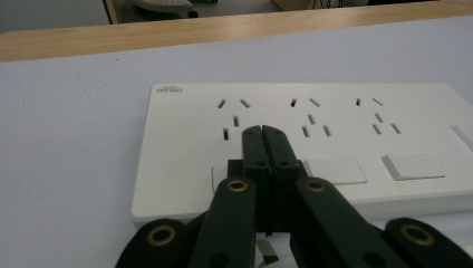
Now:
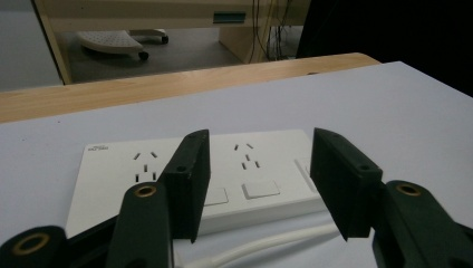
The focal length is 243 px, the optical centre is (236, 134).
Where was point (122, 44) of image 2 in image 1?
[171, 2]
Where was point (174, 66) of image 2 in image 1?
hidden
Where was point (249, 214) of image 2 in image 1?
[398, 204]
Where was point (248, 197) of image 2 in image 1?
[398, 177]
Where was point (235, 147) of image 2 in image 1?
[357, 102]
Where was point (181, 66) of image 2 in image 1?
hidden
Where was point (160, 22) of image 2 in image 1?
out of view
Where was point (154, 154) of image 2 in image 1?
[245, 103]
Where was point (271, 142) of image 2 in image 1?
[407, 98]
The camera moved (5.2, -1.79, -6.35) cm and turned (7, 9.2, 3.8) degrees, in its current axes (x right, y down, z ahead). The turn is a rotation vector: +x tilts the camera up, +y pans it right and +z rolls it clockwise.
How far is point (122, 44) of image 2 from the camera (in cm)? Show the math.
In image 1: (171, 2)
Lens distortion: small
With the camera's turn undone = (171, 2) rotated by (-7, -9.2, -3.8) degrees = (124, 38)
Shift in y = 38 - 44 = -6 px, too small to triangulate
Depth by eye ~ 153.1 cm
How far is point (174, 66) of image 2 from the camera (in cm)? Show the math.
In image 1: hidden, so can't triangulate
Depth by eye ~ 165.4 cm
